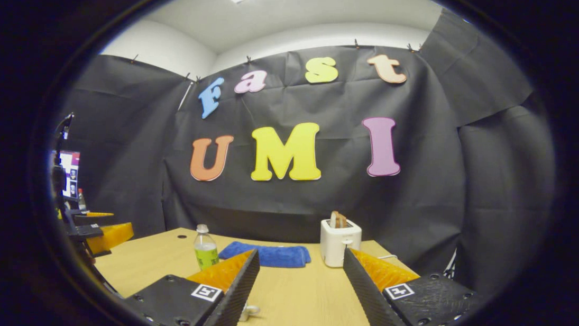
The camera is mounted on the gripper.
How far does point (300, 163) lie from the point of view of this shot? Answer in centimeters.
It's roughly 76.8 cm from the lens.
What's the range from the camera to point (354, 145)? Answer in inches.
The depth is 27.4 in.
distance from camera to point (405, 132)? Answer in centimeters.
Depth: 62.5 cm.
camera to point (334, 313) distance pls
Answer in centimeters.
Roughly 22.6 cm from the viewpoint.
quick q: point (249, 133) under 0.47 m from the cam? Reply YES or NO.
NO
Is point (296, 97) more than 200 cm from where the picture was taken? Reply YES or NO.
NO
